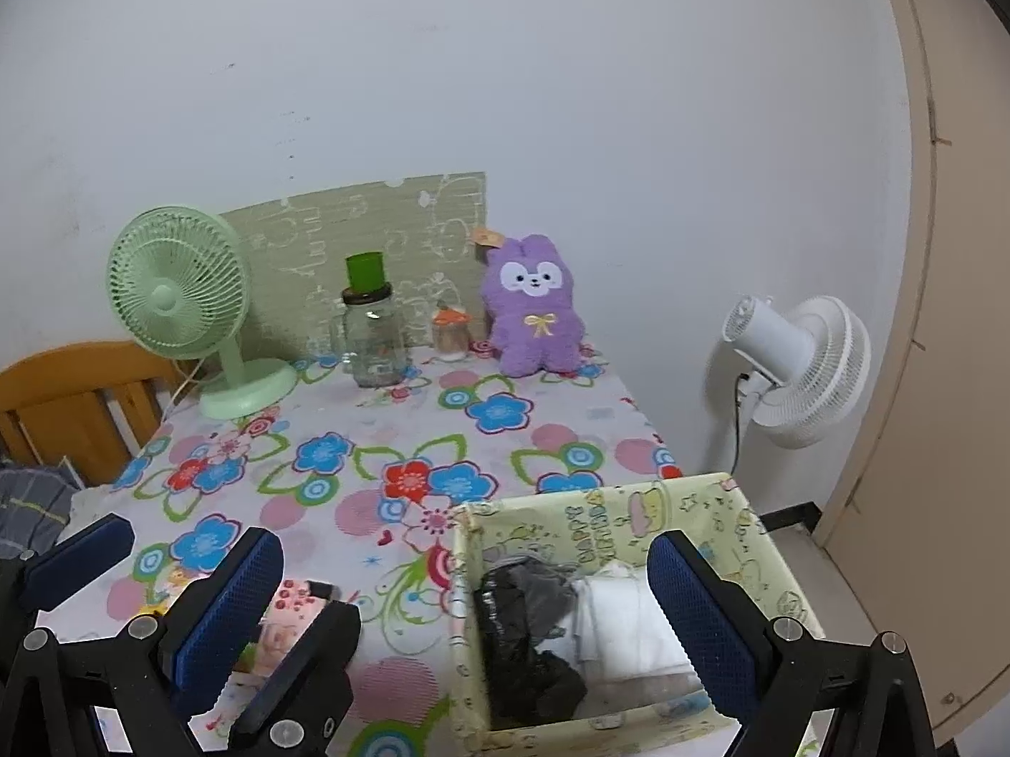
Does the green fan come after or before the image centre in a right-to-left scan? after
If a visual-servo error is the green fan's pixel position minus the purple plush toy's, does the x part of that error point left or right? left
